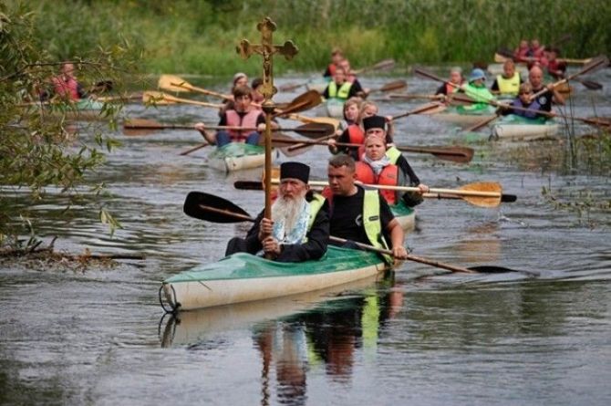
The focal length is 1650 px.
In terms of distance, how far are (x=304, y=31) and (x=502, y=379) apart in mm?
41882

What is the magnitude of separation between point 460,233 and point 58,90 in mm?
6124

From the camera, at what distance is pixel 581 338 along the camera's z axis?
11820 mm

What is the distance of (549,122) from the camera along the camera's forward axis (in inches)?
1182

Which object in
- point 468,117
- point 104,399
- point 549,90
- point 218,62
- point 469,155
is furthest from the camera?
point 218,62

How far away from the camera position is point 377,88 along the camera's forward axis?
134 feet

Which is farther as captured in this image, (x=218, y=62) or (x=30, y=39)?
(x=218, y=62)

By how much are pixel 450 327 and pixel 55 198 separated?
966cm

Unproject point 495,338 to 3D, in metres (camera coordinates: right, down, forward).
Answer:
(1.36, 0.97, 11.82)

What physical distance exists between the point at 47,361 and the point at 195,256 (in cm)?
521

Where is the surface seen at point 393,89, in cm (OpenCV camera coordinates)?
(197, -253, 3694)

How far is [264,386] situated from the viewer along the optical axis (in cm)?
1012

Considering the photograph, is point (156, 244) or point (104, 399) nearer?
point (104, 399)

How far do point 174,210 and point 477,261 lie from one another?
205 inches

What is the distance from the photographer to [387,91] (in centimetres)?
3744

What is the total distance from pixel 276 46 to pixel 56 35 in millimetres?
30550

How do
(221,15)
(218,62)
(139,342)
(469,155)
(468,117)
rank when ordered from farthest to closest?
(221,15)
(218,62)
(468,117)
(469,155)
(139,342)

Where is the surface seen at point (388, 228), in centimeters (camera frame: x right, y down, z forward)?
(73, 23, 1464)

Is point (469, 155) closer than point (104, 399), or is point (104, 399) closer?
point (104, 399)

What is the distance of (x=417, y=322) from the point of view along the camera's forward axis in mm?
12523

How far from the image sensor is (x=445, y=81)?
3325 centimetres

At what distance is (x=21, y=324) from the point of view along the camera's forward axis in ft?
40.2

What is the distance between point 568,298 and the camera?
13695 millimetres
